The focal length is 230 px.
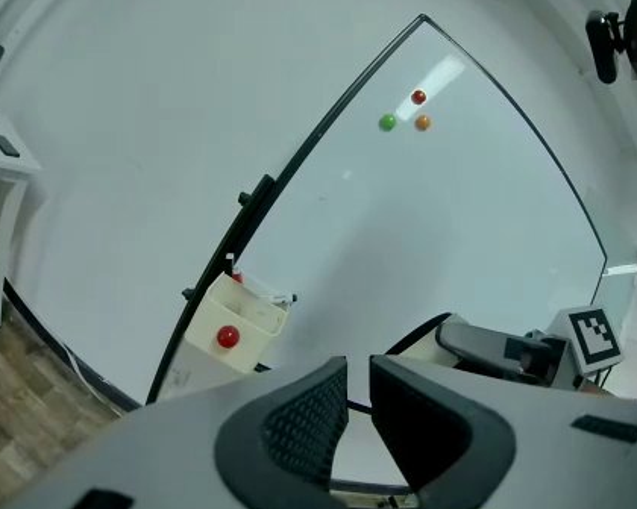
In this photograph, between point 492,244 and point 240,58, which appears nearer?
point 240,58

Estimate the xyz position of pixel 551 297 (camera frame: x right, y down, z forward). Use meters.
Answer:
(0.710, 0.142, 0.487)

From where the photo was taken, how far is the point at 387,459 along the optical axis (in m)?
0.493

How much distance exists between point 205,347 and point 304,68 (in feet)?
1.685

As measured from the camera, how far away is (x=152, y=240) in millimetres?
391

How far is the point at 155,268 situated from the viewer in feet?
1.301

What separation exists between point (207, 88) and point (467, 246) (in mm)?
628

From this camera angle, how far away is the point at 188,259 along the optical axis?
399mm

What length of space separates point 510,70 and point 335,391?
0.847 meters

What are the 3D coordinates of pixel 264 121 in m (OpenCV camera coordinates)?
(-0.103, -0.239, 0.383)

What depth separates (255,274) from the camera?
1.349 ft

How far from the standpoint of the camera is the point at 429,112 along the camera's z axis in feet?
1.318

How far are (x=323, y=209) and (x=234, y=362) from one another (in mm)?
290

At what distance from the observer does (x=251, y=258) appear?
408 millimetres

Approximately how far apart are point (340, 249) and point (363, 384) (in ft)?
0.985

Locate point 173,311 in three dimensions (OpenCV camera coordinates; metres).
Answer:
(-0.277, 0.107, 0.405)

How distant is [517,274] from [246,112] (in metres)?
0.731

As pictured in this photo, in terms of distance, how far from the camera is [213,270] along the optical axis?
39.4 centimetres

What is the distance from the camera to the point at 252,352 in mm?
324
